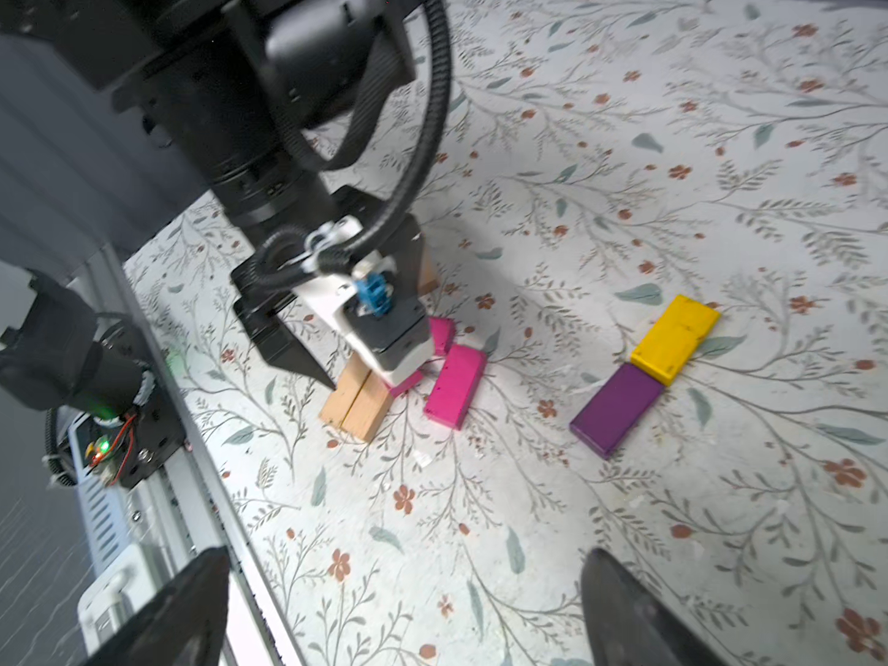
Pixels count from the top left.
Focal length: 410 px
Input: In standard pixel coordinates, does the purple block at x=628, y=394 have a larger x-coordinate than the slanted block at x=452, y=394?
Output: Yes
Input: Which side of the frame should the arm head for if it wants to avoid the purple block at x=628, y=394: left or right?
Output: Left
